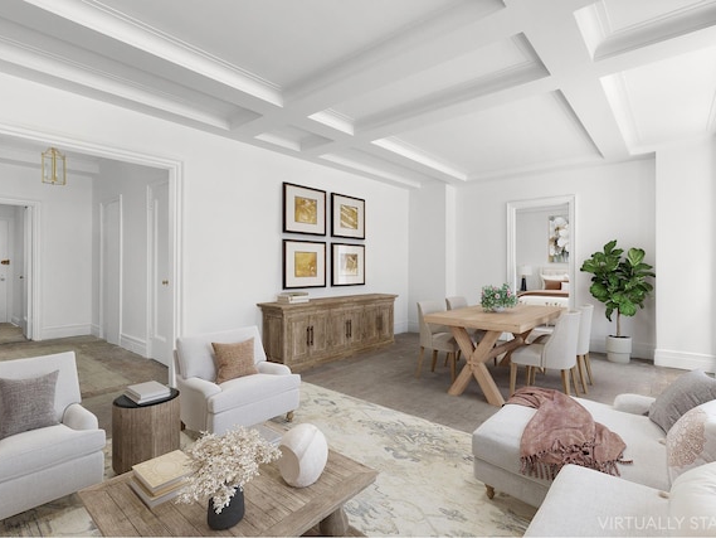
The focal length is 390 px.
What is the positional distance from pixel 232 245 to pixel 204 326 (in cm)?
99

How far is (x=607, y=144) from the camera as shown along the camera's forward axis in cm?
470

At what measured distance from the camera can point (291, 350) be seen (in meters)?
4.69

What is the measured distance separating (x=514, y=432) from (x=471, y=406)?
1577 mm

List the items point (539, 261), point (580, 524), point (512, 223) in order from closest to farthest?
point (580, 524) → point (512, 223) → point (539, 261)

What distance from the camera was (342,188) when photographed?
6.13 metres

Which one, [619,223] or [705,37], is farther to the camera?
[619,223]

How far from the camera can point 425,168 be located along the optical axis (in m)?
5.86

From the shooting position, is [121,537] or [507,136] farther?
[507,136]

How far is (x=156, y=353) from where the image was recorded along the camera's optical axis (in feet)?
16.8

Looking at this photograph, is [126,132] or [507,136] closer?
[126,132]

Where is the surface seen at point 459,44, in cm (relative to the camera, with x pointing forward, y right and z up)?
(261, 69, 152)

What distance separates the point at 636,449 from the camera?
6.06 feet

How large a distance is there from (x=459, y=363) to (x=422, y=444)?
231 centimetres

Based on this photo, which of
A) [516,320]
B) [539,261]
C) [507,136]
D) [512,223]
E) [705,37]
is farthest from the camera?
[539,261]

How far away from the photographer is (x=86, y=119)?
11.3ft

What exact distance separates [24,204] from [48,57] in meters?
4.34

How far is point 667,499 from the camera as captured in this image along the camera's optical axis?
1422 millimetres

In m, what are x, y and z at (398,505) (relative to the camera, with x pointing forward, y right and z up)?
(2.08, 0.22, -1.27)

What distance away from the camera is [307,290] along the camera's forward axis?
5.61 m

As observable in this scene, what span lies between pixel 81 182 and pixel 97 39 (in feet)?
16.8

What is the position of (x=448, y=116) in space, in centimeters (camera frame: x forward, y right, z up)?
(389, 91, 153)

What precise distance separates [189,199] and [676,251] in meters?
5.89
